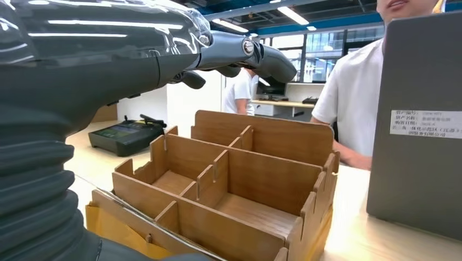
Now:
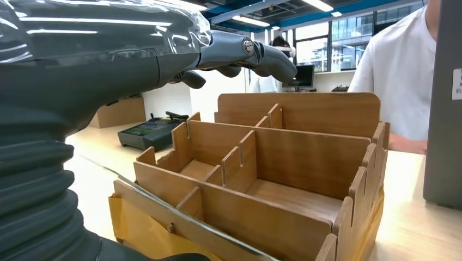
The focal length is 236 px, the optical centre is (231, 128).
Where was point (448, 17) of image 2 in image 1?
[388, 68]
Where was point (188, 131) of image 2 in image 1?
[166, 144]
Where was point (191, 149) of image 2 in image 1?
[167, 160]
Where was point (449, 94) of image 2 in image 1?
[387, 129]
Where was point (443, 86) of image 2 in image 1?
[384, 122]
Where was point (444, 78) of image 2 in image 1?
[384, 116]
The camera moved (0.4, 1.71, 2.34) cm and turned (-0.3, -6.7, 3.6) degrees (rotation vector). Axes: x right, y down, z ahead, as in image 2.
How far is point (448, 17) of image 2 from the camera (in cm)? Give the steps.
In image 1: (388, 68)
Lens distortion: small
Without the rotation = (388, 68) rotated by (0.3, 6.7, -3.6) degrees = (427, 50)
Shift in y = 50 − 17 = 33 px
Pixels from centre = 50 − 128 = -78 px
Depth = (focal length × move down − pixels from centre × move ahead) / shift = (236 × 1.71 − (-78) × 2.34) / 33 = (403.56 − (-182.52)) / 33 = 586.08 / 33 = 17.8 cm
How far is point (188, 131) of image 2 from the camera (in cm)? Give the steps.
In image 1: (166, 144)
Lens distortion: small
Without the rotation = (166, 144) rotated by (0.3, 6.7, -3.6) degrees = (196, 145)
Shift in y = 145 − 131 = 14 px
Pixels from centre = 145 − 128 = 17 px
Depth = (focal length × move down − pixels from centre × move ahead) / shift = (236 × 1.71 − 17 × 2.34) / 14 = (403.56 − 39.78) / 14 = 363.78 / 14 = 26.0 cm
